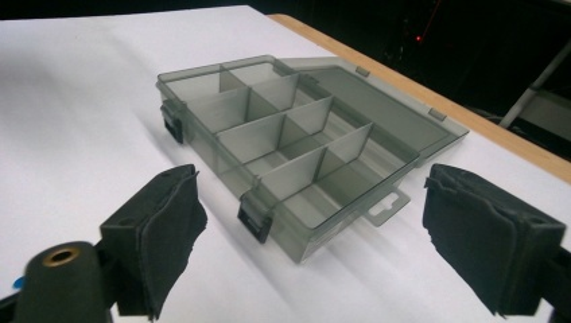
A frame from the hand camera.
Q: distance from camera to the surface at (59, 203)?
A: 19.7cm.
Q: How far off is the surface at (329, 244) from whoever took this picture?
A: 20.9cm.
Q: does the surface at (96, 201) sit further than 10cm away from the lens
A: Yes.
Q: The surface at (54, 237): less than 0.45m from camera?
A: Yes.
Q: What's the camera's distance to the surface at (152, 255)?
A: 6.3cm.
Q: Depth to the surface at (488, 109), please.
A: 178.5cm.
